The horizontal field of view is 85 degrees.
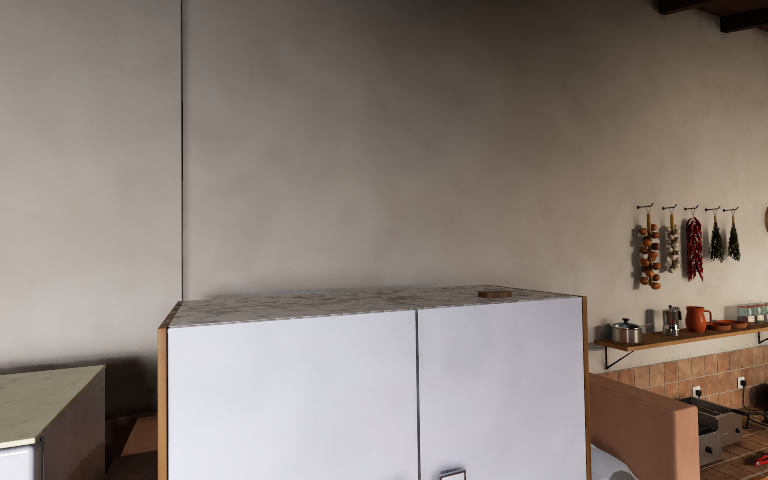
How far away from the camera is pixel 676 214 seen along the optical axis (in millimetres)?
3047

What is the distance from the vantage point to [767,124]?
3.517 m

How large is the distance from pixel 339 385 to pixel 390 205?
3.905 feet

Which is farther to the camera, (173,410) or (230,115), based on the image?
(230,115)

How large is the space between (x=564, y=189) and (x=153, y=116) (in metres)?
2.304

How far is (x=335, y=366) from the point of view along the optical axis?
3.825ft

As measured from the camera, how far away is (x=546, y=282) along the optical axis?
2571 mm

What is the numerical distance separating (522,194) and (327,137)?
1225 mm

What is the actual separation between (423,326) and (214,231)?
1100mm

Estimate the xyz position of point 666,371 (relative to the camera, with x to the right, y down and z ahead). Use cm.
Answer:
(198.9, 92.6, 294.1)

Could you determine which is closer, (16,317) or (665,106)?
(16,317)

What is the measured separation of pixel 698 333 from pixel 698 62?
2041 millimetres

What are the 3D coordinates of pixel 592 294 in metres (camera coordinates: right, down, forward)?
(1.354, 0.354, 2.712)

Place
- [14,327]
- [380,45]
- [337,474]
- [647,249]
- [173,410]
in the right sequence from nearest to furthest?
[173,410]
[337,474]
[14,327]
[380,45]
[647,249]

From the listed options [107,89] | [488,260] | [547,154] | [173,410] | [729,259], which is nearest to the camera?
[173,410]

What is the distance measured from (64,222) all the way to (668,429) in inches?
100.09

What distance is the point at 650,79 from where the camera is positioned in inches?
117.40

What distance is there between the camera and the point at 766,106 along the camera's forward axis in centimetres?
351.9

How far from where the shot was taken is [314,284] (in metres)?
2.027

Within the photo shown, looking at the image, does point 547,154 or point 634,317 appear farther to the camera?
point 634,317

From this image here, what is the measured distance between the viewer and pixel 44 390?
1.168m

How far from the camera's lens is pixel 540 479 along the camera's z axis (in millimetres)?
1424

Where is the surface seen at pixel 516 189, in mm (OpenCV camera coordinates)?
(795, -303, 2505)
